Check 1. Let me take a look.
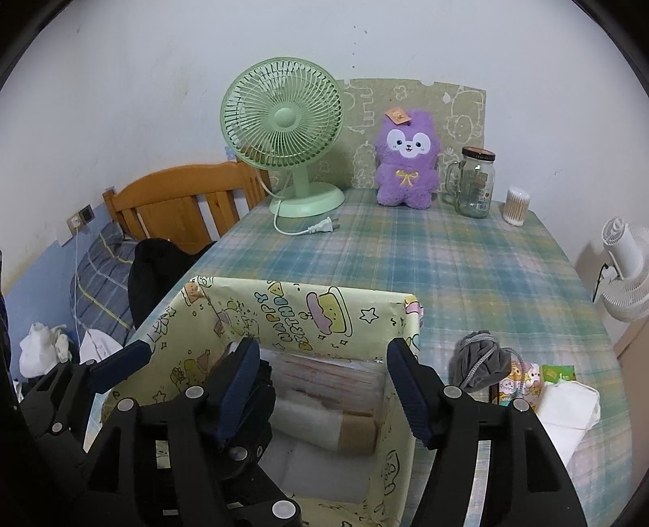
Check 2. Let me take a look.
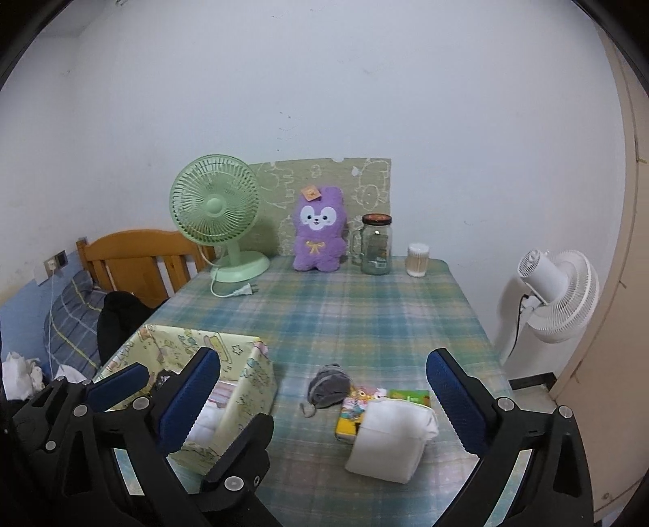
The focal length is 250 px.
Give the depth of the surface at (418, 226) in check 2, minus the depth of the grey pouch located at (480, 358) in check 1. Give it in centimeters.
48.8
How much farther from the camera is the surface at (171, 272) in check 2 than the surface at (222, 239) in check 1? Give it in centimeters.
35.5
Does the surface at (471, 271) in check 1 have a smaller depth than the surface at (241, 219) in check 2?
yes
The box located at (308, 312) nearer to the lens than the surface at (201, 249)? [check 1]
yes
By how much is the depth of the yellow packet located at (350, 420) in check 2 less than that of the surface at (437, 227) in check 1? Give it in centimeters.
17.4
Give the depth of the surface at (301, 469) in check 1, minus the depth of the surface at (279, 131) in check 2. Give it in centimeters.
-43.4
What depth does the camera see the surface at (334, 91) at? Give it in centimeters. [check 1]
34.1
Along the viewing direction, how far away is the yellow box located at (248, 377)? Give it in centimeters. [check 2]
23.1
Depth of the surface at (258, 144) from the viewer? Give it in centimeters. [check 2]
61.3
